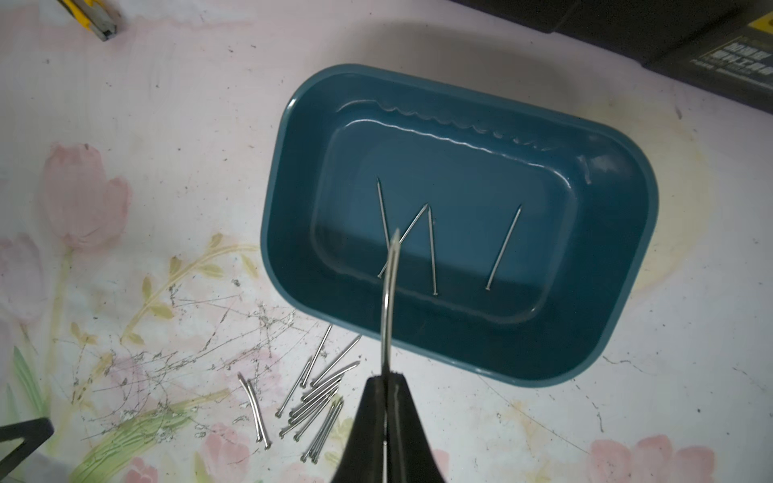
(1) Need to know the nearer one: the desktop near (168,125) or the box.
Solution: The box.
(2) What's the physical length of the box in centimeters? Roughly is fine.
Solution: 24 centimetres.
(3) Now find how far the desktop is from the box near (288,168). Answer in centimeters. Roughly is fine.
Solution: 17 centimetres.
